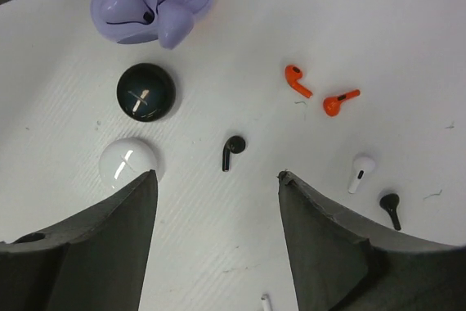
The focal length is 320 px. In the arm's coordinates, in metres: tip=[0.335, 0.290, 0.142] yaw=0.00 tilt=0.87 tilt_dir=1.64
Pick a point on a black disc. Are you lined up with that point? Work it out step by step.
Black disc: pixel (146, 92)
Spot straight below the gripper: (228, 158)
Error right in the image ≈ -0.066 m
Error up in the image ≈ 0.054 m
Image right, in the arm's axes = (cos(yaw), sin(yaw)) = (cos(0.00), sin(0.00)) = (1.000, 0.000)
Image up, in the arm's axes = (-sin(yaw), cos(yaw)) = (0.000, 1.000)
Move = error right · image right + error up · image up = -0.066 · (1.000, 0.000) + 0.054 · (0.000, 1.000) = (-0.066, 0.054) m
New position = tip + move = (0.335, 0.290) + (-0.066, 0.054) = (0.269, 0.344) m
Distance to move = √((-0.066)² + 0.054²) = 0.085 m
Lined up (within 0.02 m)? 0.085 ≥ 0.02, so no
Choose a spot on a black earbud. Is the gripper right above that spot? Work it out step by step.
Black earbud: pixel (237, 144)
Spot straight below the gripper: (228, 158)
Error right in the image ≈ 0.007 m
Error up in the image ≈ 0.012 m
Image right, in the arm's axes = (cos(yaw), sin(yaw)) = (cos(0.00), sin(0.00)) = (1.000, 0.000)
Image up, in the arm's axes = (-sin(yaw), cos(yaw)) = (0.000, 1.000)
Move = error right · image right + error up · image up = 0.007 · (1.000, 0.000) + 0.012 · (0.000, 1.000) = (0.007, 0.012) m
New position = tip + move = (0.335, 0.290) + (0.007, 0.012) = (0.342, 0.302) m
Distance to move = √(0.007² + 0.012²) = 0.014 m
Lined up (within 0.02 m)? 0.014 < 0.02, so yes
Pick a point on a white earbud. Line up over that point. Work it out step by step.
White earbud: pixel (360, 173)
Spot straight below the gripper: (228, 158)
Error right in the image ≈ 0.107 m
Error up in the image ≈ -0.011 m
Image right, in the arm's axes = (cos(yaw), sin(yaw)) = (cos(0.00), sin(0.00)) = (1.000, 0.000)
Image up, in the arm's axes = (-sin(yaw), cos(yaw)) = (0.000, 1.000)
Move = error right · image right + error up · image up = 0.107 · (1.000, 0.000) + (-0.011) · (0.000, 1.000) = (0.107, -0.011) m
New position = tip + move = (0.335, 0.290) + (0.107, -0.011) = (0.442, 0.279) m
Distance to move = √(0.107² + (-0.011)²) = 0.108 m
Already lined up (within 0.02 m)? 0.108 ≥ 0.02, so no
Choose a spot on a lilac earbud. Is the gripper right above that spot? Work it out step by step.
Lilac earbud: pixel (175, 23)
Spot straight below the gripper: (228, 158)
Error right in the image ≈ -0.013 m
Error up in the image ≈ 0.061 m
Image right, in the arm's axes = (cos(yaw), sin(yaw)) = (cos(0.00), sin(0.00)) = (1.000, 0.000)
Image up, in the arm's axes = (-sin(yaw), cos(yaw)) = (0.000, 1.000)
Move = error right · image right + error up · image up = -0.013 · (1.000, 0.000) + 0.061 · (0.000, 1.000) = (-0.013, 0.061) m
New position = tip + move = (0.335, 0.290) + (-0.013, 0.061) = (0.322, 0.351) m
Distance to move = √((-0.013)² + 0.061²) = 0.062 m
Lined up (within 0.02 m)? 0.062 ≥ 0.02, so no
